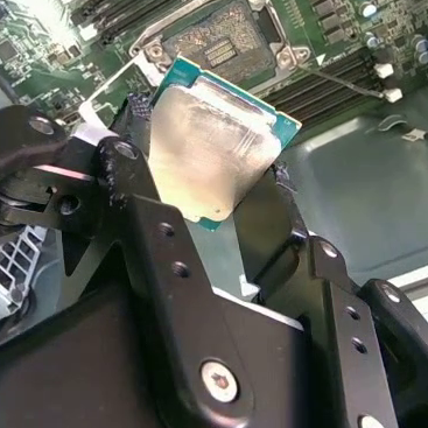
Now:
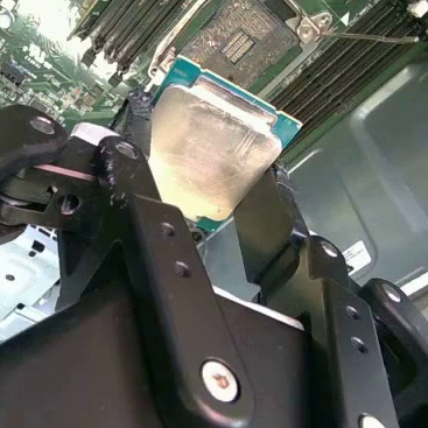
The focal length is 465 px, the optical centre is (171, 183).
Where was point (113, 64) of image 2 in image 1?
[99, 31]
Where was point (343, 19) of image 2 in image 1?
[318, 58]
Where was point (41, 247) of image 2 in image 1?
out of view
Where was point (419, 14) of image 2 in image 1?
[382, 75]
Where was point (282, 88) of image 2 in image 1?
hidden
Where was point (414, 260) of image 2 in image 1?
hidden
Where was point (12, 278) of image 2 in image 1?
out of view
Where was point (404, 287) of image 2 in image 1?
hidden
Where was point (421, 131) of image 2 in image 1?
[357, 176]
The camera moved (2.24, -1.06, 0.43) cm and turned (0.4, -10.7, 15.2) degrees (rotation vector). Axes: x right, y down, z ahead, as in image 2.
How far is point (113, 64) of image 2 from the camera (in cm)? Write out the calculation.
In image 1: (99, 31)
Lens distortion: small
Corrected for the turn = (99, 31) rotated by (-0.4, 10.7, -15.2) degrees = (149, 50)
Disparity in x = 149 - 113 = 36 px
Pixels from centre = 149 - 171 = -22 px
Depth = (focal length · move right - pixels from centre · move ahead) / disparity = (465 · 2.24 - (-22) · 0.43) / 36 = (1041.6 - (-9.46)) / 36 = 1051.06 / 36 = 29.2 cm
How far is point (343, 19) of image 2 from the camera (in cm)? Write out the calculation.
In image 1: (318, 58)
Lens distortion: small
Corrected for the turn = (318, 58) rotated by (-0.4, 10.7, -15.2) degrees = (377, 4)
Disparity in x = 377 - 343 = 34 px
Pixels from centre = 377 - 171 = 206 px
Depth = (focal length · move right - pixels from centre · move ahead) / disparity = (465 · 2.24 - 206 · 0.43) / 34 = (1041.6 - 88.58) / 34 = 953.02 / 34 = 28.0 cm
